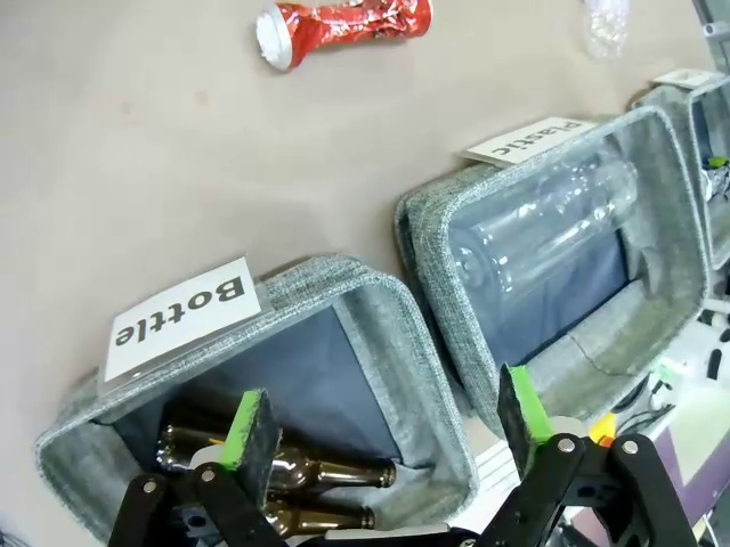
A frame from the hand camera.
### When you look at this photo, can you tell me which of the two, the spot at [472, 307] or the spot at [449, 377], is positioned farther away from the camera that took it?
The spot at [449, 377]

### Checking: how far is the spot at [553, 295] from my camera right now?
Around 388 millimeters

### What's the camera's distance to the spot at [561, 63]?
Around 364 millimeters

